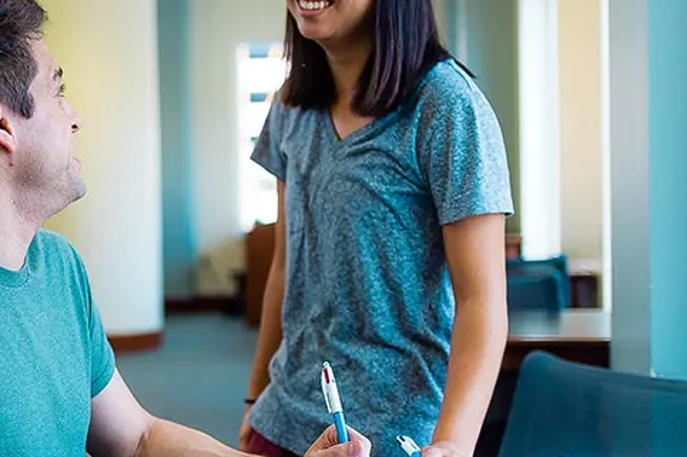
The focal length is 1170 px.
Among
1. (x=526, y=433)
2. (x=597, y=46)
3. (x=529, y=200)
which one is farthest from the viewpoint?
(x=529, y=200)

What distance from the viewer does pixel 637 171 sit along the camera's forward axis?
2.32 meters

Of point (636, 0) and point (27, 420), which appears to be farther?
point (636, 0)

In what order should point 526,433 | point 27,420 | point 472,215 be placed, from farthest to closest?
1. point 526,433
2. point 472,215
3. point 27,420

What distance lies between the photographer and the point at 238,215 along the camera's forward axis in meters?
10.9

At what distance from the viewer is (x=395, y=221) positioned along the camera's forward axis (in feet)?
5.19

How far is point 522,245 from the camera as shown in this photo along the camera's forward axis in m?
7.10

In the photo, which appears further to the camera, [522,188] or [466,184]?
[522,188]

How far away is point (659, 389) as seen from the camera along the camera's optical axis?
5.93 feet

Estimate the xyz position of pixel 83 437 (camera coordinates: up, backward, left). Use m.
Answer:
(-0.24, -1.34, 0.30)

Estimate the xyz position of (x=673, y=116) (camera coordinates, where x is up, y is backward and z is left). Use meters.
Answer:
(0.21, -2.21, -0.62)

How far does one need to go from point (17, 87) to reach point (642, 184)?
1396 millimetres

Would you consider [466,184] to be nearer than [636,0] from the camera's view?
Yes

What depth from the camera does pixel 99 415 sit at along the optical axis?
1.47m

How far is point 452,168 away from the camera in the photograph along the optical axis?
1526mm

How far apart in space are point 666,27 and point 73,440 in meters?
1.41

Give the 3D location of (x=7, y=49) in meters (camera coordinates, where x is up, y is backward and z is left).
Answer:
(0.19, -1.23, 0.36)

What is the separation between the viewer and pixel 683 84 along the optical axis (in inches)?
86.9

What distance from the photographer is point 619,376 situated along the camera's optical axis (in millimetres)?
1866

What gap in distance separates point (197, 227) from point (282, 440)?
936 cm

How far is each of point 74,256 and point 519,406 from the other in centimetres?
87

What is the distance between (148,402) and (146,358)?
62.9 inches

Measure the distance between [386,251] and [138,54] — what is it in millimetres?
6516
